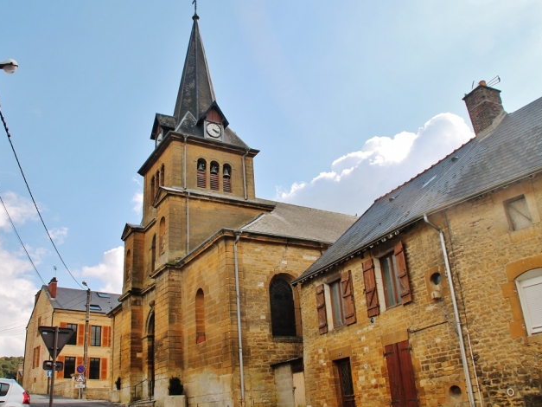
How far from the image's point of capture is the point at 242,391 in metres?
16.0

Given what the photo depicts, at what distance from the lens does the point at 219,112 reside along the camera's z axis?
26424 millimetres

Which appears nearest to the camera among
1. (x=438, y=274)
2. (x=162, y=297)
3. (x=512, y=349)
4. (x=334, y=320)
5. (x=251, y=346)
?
(x=512, y=349)

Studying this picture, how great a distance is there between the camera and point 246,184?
82.9ft

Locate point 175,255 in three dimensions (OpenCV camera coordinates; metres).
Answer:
(-4.04, 2.22, 20.86)

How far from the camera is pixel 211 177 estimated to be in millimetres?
24572

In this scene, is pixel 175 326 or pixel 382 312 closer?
pixel 382 312

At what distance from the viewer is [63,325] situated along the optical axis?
38.1 m

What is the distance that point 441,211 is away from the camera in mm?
11019

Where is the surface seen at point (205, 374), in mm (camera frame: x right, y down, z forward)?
(-2367, 6138, 17714)

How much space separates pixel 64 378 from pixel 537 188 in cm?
3601

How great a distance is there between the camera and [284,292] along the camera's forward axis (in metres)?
19.2

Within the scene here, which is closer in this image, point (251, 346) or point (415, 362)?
point (415, 362)

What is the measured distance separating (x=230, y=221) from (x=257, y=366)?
801 cm

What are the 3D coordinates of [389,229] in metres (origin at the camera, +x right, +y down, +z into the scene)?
(2.96, 0.64, 12.50)

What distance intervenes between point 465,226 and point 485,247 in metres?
0.63

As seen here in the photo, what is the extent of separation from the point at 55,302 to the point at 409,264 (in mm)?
34421

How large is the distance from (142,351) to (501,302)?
17.8m

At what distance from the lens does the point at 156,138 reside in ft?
88.9

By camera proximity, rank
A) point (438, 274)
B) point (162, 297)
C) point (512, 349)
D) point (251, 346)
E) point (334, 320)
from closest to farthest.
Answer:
point (512, 349) → point (438, 274) → point (334, 320) → point (251, 346) → point (162, 297)

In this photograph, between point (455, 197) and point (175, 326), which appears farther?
point (175, 326)

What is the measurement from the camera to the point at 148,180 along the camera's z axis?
1077 inches

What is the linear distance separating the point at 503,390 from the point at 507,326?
1.13 meters
